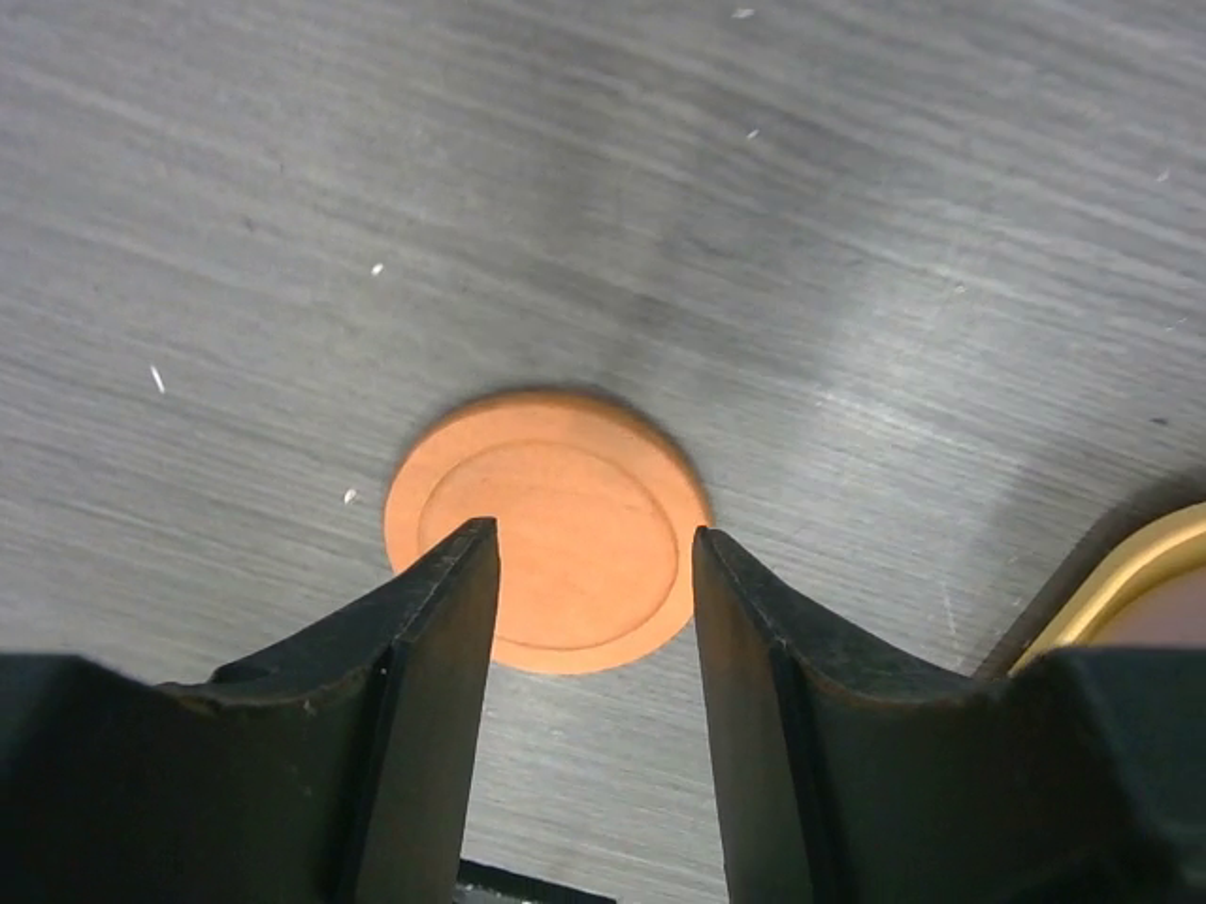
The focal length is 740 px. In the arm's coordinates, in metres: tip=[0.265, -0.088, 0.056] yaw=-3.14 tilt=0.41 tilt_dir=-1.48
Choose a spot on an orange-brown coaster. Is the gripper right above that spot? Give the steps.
Orange-brown coaster: at (596, 500)
Spot straight below the gripper: (600, 454)
Gap right in the image ≈ 0.000 m
Gap up in the image ≈ -0.013 m
Image right, in the arm's axes = (cos(yaw), sin(yaw)) = (cos(-3.14), sin(-3.14)) = (-1.000, -0.002)
Image up, in the arm's axes = (-sin(yaw), cos(yaw)) = (0.002, -1.000)
Move = gap right × image right + gap up × image up = 0.000 × (-1.000, -0.002) + (-0.013) × (0.002, -1.000) = (0.000, 0.013) m
Target = tip + move = (0.265, -0.088) + (0.000, 0.013) = (0.265, -0.075) m
Length of the move = √(0.000² + 0.013²) = 0.013 m
Lined up (within 0.02 m)? 0.013 < 0.02, so yes
